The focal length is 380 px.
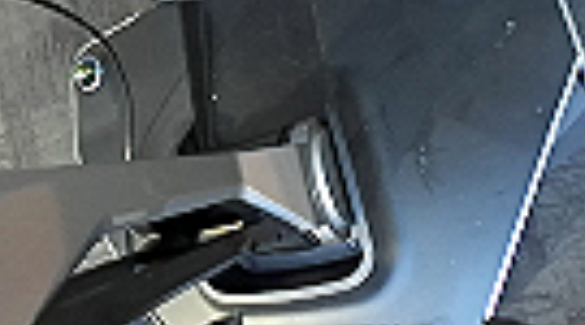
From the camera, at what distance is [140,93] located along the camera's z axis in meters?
0.553

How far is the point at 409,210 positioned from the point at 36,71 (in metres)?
1.079

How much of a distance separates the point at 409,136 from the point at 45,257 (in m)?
0.338

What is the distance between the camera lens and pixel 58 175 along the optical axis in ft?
0.495

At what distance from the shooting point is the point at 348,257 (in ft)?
1.483

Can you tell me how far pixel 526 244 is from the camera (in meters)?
0.622

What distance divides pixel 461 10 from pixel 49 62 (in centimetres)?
104.0

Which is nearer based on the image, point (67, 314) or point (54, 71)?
point (67, 314)

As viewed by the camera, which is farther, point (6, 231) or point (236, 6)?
point (236, 6)

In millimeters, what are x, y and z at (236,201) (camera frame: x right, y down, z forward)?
(-42, 29, 283)

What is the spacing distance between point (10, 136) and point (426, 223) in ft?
3.867

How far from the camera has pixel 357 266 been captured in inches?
16.28

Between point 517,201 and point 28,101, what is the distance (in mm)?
1189

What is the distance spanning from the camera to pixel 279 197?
0.983ft

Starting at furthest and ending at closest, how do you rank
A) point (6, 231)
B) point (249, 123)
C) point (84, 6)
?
point (84, 6) > point (249, 123) > point (6, 231)

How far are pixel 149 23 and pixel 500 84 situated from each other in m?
0.476

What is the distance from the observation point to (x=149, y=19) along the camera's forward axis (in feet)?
1.830

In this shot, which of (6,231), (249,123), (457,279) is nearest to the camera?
(6,231)

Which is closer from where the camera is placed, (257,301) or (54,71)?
(257,301)

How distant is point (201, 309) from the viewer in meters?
0.482

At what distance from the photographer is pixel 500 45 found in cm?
36.5

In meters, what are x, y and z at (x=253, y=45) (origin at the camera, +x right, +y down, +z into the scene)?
(-0.054, -0.162, 0.520)

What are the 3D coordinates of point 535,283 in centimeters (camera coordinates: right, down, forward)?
(40.3, 20.1, 62.5)
